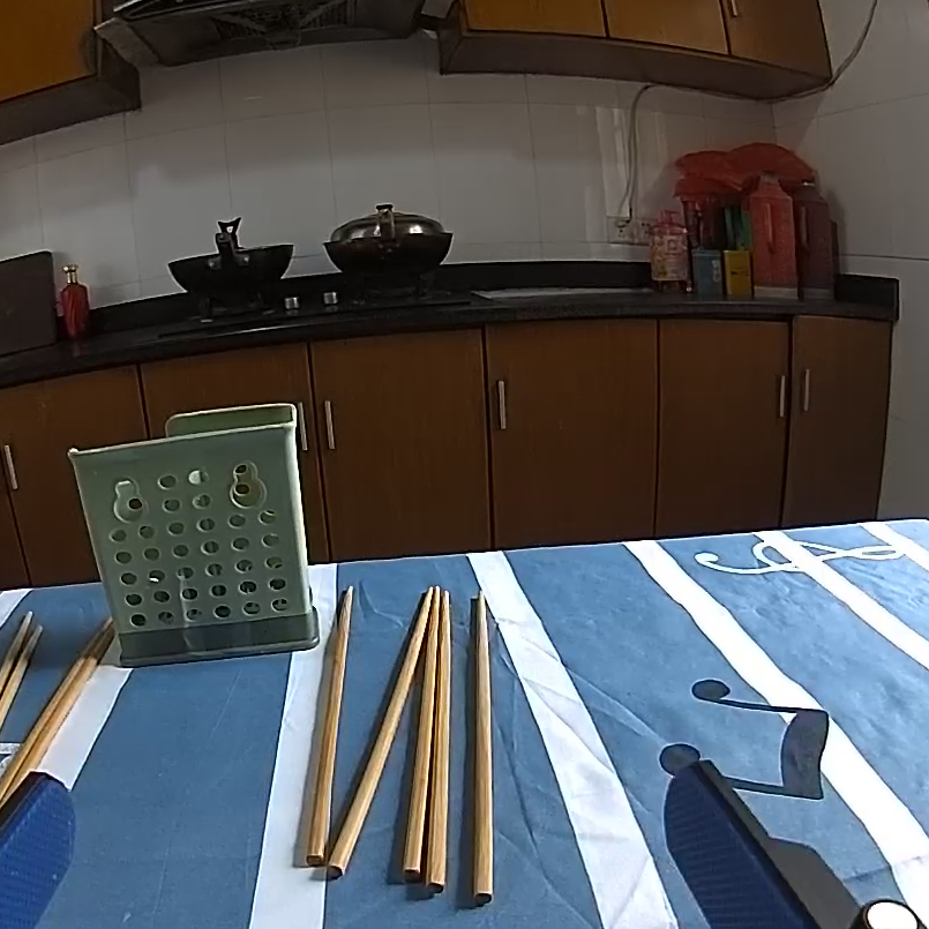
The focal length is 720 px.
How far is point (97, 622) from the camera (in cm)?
50.5
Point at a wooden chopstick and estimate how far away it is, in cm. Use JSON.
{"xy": [407, 666], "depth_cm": 41.0}
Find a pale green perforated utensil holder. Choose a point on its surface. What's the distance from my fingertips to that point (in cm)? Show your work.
Where the fingertips would meet: at (377, 766), depth ≈ 12.9 cm
Pale green perforated utensil holder: at (196, 515), depth ≈ 40.8 cm
Ahead = object depth - fingertip depth = 40.8 - 12.9 = 27.9 cm
Right of the fingertips ≈ -10.3 cm
Down from the fingertips ≈ -6.8 cm
Straight-line distance = sqrt(ahead^2 + right^2 + down^2) = sqrt(27.9^2 + (-10.3)^2 + (-6.8)^2) = 30.5 cm
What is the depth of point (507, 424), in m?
1.574
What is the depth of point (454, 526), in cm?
166.7
